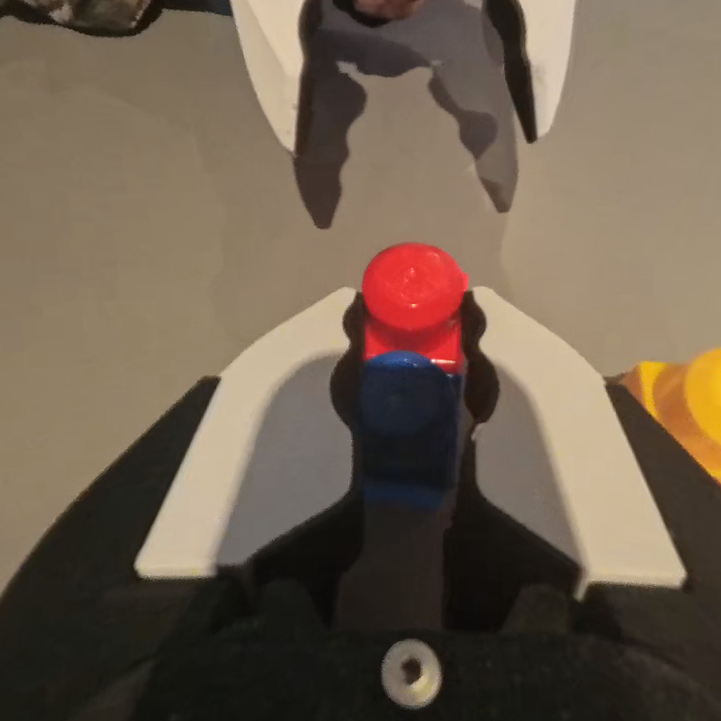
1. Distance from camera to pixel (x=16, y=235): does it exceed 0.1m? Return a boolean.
true
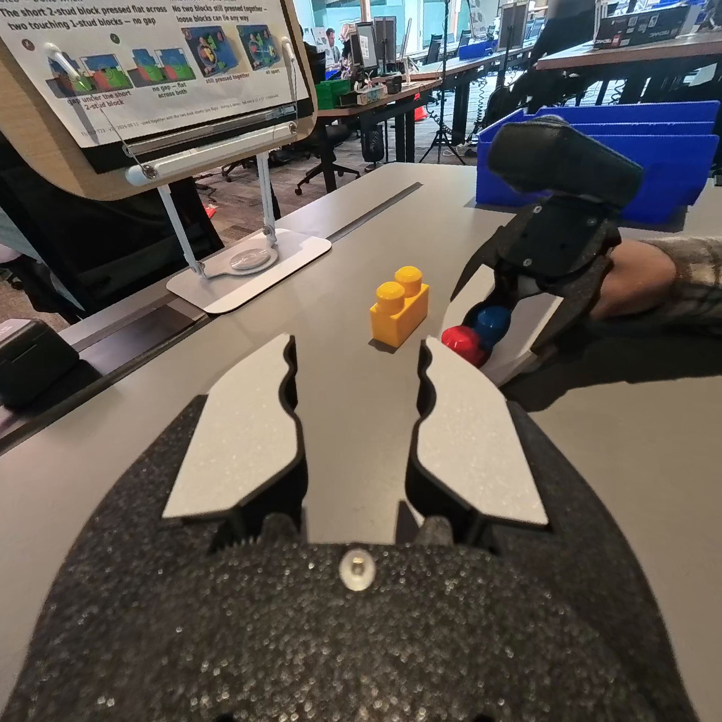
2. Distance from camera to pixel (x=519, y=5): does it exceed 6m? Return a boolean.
false
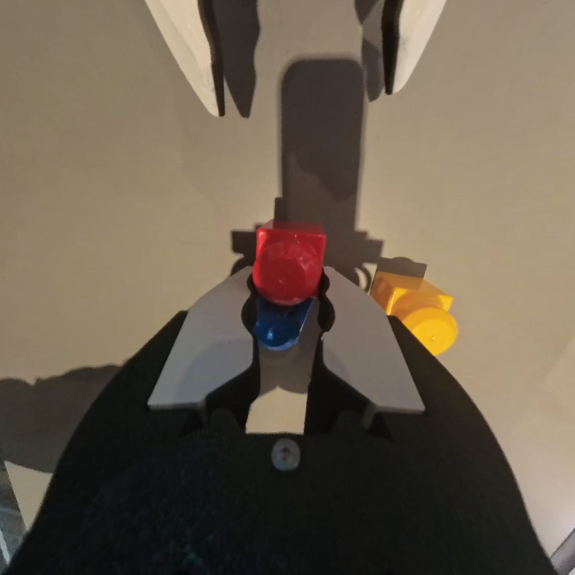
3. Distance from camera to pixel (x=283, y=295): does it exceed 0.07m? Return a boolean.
true
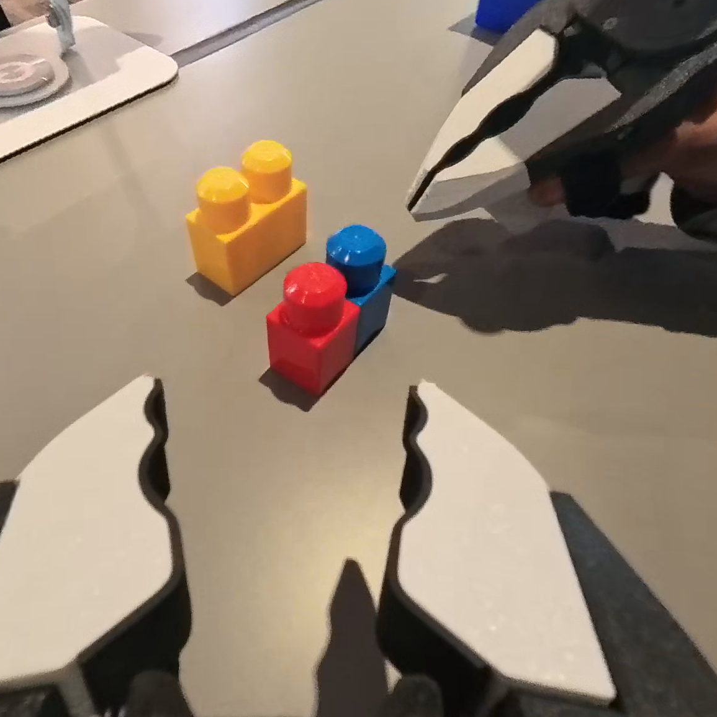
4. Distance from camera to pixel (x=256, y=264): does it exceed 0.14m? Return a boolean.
true
